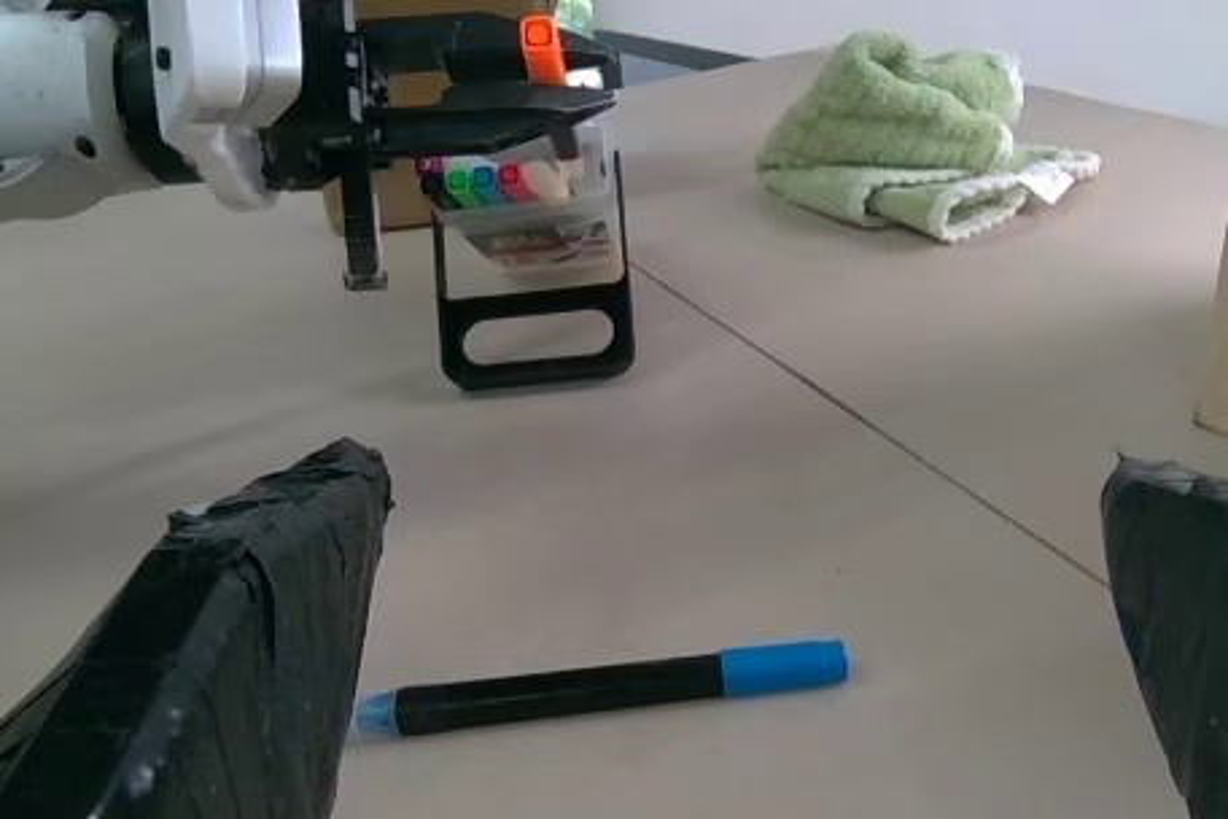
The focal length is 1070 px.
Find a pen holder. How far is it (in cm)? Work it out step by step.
Location: (553, 249)
Edges: (436, 270), (626, 248)
Span in pixels = sqrt((626 - 436)**2 + (270 - 248)**2) = 191 px
True span ~ 8.2 cm
Depth = focal length * true span / span in pixels = 1070 * 8.2 / 191 = 45.9 cm
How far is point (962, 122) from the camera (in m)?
0.543
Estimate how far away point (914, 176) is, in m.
0.545
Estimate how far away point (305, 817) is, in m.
0.079
